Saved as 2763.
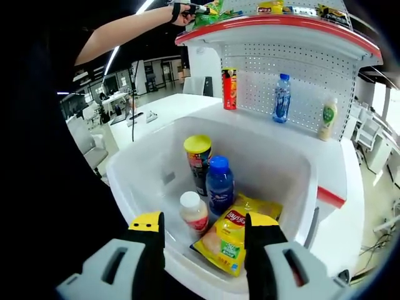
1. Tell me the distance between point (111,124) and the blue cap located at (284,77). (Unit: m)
1.661 meters.
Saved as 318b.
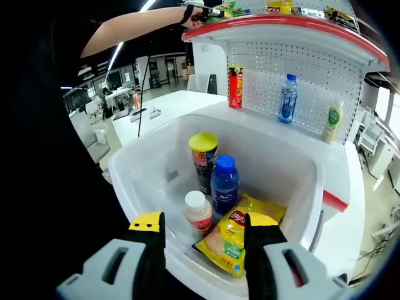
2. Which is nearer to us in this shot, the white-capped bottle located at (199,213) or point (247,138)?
The white-capped bottle located at (199,213).
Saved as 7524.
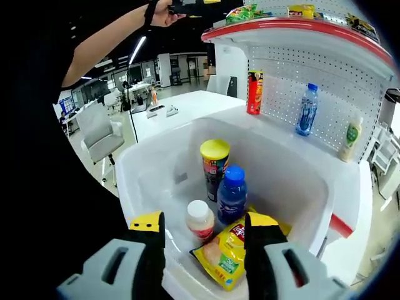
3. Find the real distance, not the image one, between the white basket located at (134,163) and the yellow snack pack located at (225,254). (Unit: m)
0.296 meters.
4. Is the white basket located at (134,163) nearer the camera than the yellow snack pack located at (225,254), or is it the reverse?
The yellow snack pack.
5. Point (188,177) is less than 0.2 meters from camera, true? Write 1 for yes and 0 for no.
0
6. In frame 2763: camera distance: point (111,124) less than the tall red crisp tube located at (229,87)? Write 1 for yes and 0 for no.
0
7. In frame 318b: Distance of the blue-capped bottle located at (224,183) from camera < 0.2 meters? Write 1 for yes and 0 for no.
0
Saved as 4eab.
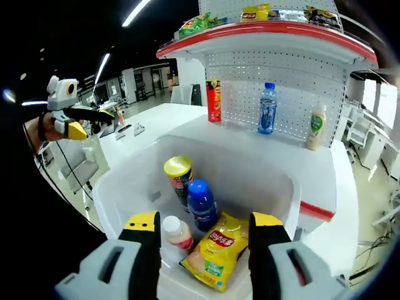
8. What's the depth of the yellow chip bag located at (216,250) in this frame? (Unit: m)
0.212 meters.
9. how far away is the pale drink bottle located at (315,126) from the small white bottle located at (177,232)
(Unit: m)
0.516 meters.
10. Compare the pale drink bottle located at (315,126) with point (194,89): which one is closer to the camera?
The pale drink bottle located at (315,126).
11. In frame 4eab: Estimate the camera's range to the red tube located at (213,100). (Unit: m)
0.576 meters.
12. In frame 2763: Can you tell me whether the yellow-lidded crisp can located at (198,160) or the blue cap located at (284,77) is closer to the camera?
The yellow-lidded crisp can.
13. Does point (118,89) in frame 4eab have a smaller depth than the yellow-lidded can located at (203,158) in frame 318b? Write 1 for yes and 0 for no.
0
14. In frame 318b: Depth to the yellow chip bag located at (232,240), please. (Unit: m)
0.209 meters.
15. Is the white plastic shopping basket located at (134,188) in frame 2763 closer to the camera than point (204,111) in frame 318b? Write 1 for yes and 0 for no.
1
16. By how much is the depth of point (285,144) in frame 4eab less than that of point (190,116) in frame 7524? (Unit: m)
0.610 meters.
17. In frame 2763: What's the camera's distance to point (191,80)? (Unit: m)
1.801 meters.
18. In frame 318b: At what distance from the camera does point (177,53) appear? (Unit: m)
5.476 meters.
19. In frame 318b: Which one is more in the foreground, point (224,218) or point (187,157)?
Point (224,218).
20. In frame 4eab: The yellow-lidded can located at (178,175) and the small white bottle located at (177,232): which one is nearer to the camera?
The small white bottle.
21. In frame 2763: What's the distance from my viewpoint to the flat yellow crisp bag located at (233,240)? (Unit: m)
0.209 meters.
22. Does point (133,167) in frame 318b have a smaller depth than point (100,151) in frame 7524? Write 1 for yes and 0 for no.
1
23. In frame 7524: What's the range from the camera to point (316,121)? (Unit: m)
0.399 meters.
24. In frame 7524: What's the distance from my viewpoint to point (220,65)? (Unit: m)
2.982 meters.
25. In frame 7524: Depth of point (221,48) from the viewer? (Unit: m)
2.623 meters.
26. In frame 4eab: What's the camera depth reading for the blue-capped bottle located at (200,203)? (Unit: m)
0.265 meters.
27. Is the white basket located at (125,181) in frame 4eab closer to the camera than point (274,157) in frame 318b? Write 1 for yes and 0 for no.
0
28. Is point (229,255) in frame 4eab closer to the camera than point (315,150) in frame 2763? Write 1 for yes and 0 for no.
1
